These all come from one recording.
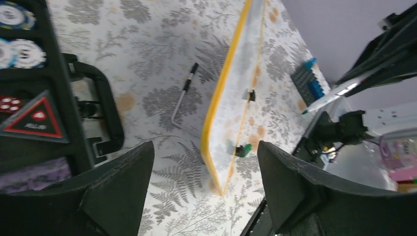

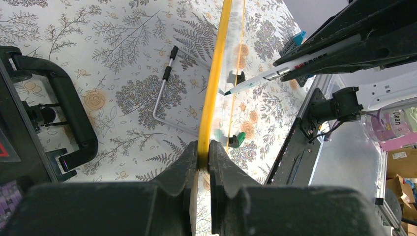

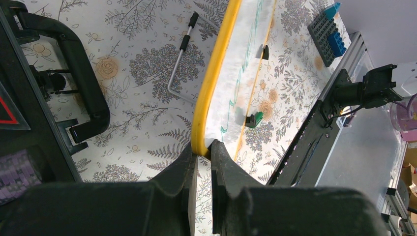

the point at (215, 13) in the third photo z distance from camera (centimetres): 39.2
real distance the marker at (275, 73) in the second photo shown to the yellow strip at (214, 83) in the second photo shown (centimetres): 8.8
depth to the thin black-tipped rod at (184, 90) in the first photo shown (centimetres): 43.5
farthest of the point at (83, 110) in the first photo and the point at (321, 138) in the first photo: point at (321, 138) in the first photo
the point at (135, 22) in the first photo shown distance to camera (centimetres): 41.0
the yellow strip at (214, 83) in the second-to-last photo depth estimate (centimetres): 13.0
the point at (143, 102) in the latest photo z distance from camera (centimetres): 30.9
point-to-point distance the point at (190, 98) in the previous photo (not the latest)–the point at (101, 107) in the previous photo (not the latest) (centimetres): 15.7
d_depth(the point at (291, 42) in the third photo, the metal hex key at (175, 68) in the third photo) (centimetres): 17.9
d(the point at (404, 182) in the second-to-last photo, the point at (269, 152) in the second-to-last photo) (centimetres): 304.8
